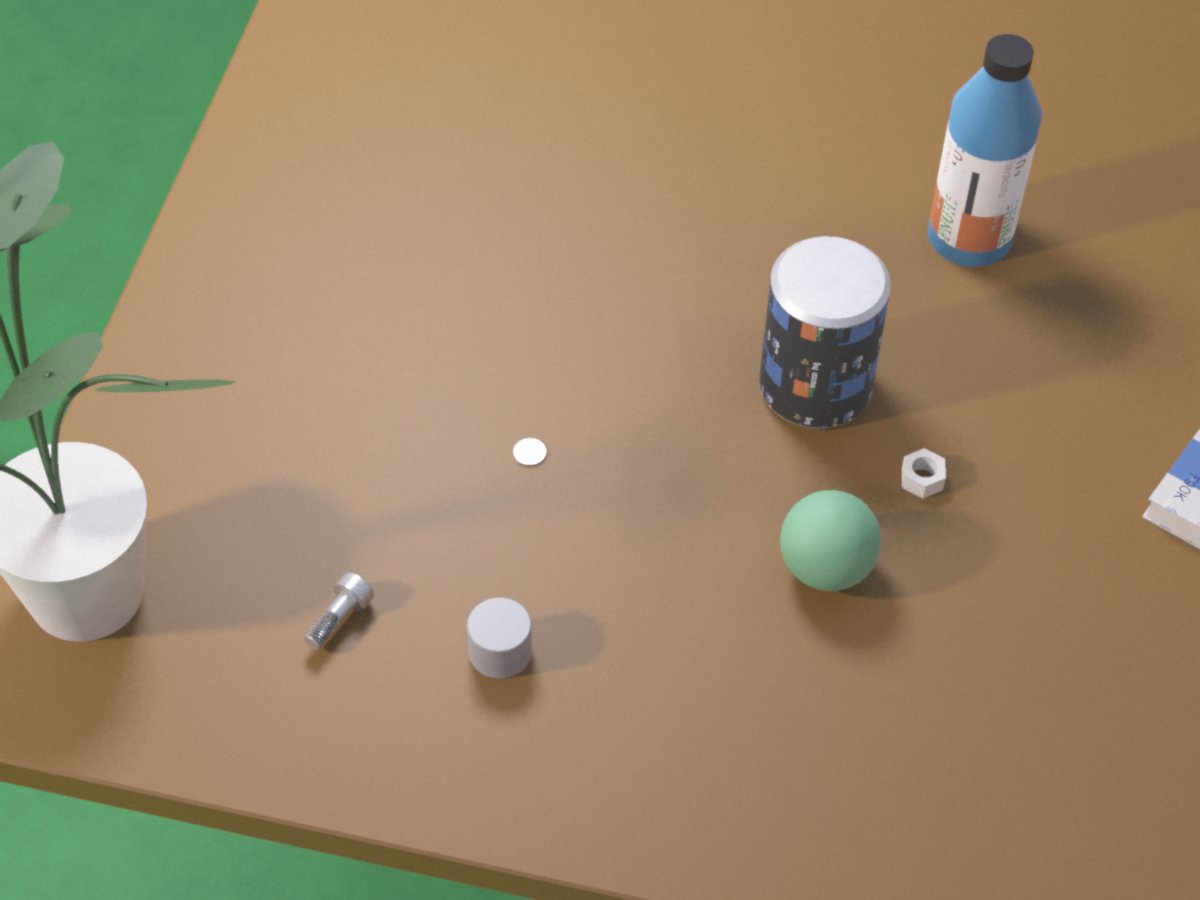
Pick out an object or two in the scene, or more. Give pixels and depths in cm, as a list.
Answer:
- coin [529, 452]: 145.4 cm
- nut [927, 464]: 144.7 cm

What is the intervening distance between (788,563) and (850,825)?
166 mm

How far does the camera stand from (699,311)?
60.15 inches

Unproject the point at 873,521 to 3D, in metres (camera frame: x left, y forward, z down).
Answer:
(-0.164, 1.369, 0.043)

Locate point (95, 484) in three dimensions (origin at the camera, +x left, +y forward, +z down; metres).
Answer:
(0.294, 1.329, 0.020)

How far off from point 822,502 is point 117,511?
415 millimetres

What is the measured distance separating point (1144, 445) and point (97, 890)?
126.2cm

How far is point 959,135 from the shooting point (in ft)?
4.828

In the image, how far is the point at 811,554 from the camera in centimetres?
135.6

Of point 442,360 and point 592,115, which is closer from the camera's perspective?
point 442,360

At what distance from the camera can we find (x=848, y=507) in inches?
53.60

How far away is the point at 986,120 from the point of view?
145.3 centimetres

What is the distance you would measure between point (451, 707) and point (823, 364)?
1.027 ft

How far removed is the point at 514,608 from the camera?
1349mm

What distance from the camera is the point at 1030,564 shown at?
141.1cm

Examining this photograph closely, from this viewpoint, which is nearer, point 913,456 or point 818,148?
point 913,456

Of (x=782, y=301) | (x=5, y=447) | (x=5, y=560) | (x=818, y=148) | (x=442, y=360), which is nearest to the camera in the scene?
(x=5, y=560)

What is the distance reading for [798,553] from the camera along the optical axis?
1362mm
